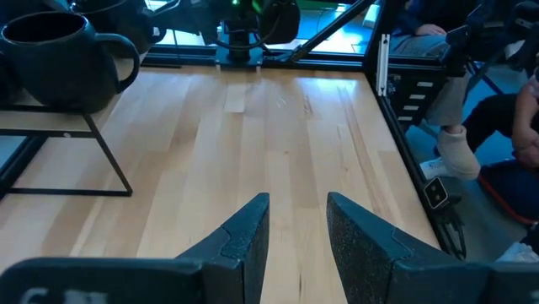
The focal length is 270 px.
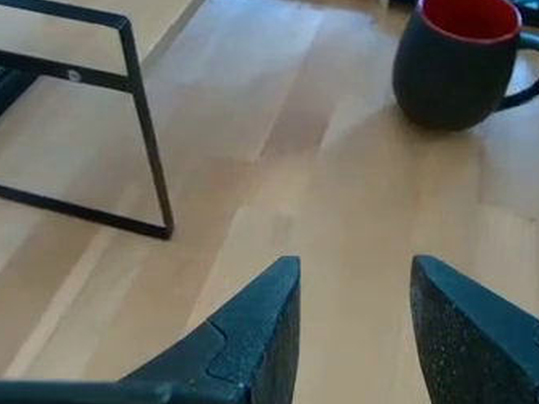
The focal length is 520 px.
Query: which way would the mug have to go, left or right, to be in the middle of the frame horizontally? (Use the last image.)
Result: left
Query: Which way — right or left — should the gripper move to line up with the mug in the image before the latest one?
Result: left
